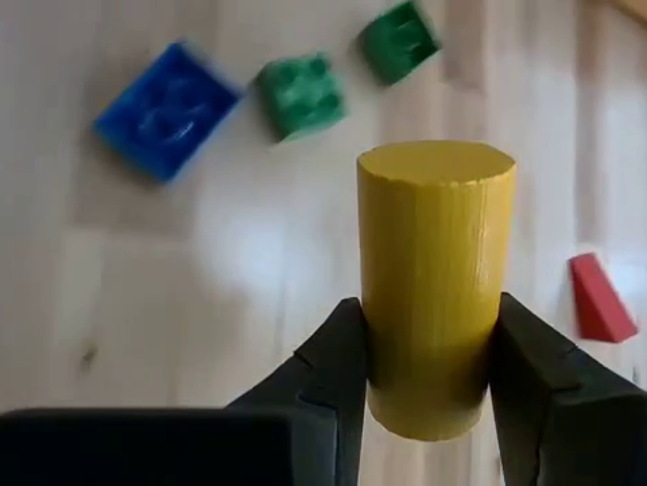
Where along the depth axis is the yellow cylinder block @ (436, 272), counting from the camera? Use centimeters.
7.5

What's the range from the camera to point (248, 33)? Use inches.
8.4

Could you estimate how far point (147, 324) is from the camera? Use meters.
0.186

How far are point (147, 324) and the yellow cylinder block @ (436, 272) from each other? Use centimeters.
14.6

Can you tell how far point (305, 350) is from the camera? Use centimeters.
7.8

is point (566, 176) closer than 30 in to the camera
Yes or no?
yes

